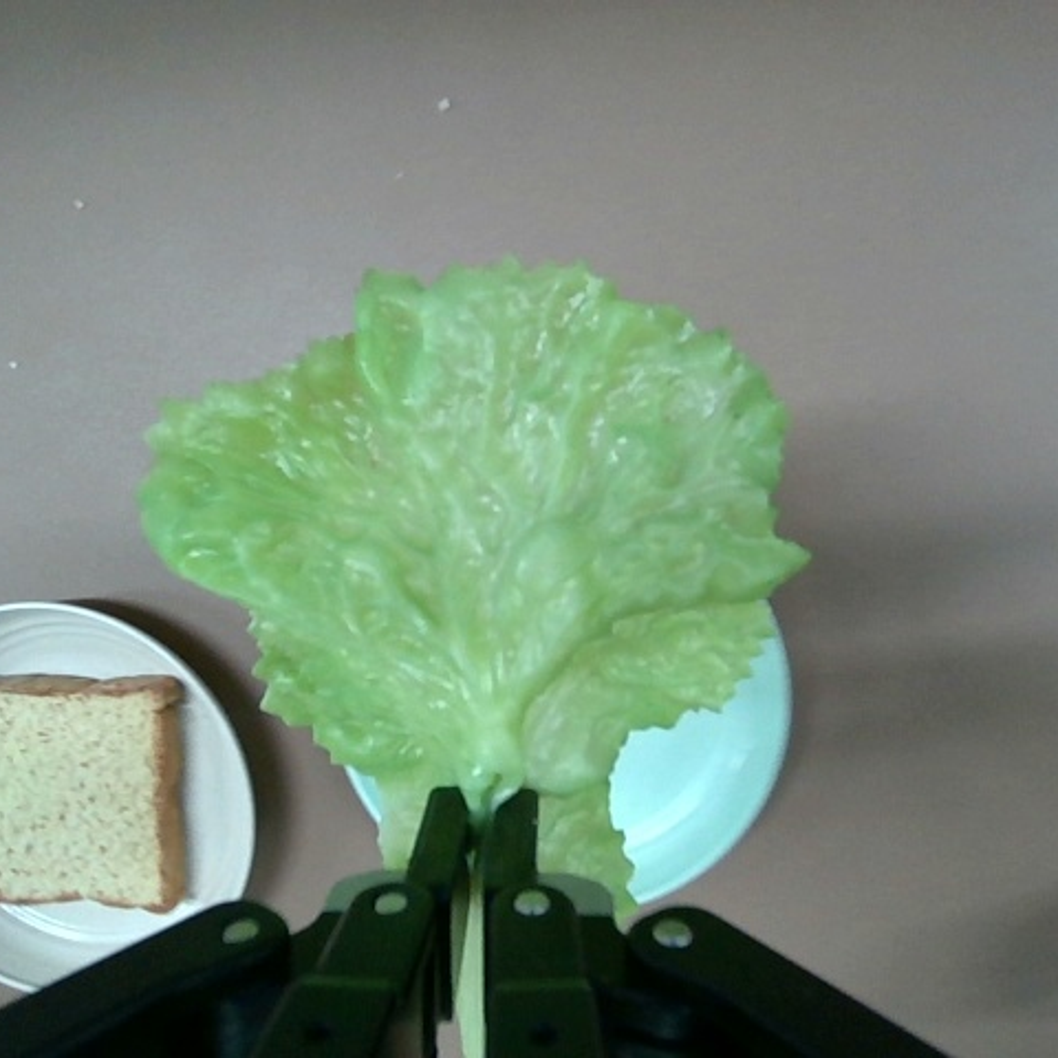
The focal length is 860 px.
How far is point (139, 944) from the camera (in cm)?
10.7
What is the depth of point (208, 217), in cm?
39.0
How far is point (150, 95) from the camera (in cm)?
38.6
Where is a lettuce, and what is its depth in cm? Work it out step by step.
Pixel: (486, 519)
Opposite edges: (193, 401), (729, 693)
Size in the image = √((729 - 193)² + (693 - 401)²) = 610 px
Real size ≈ 11.4 cm
Distance = focal length × real size / size in the image = 860 × 11.4 / 610 = 16.1 cm
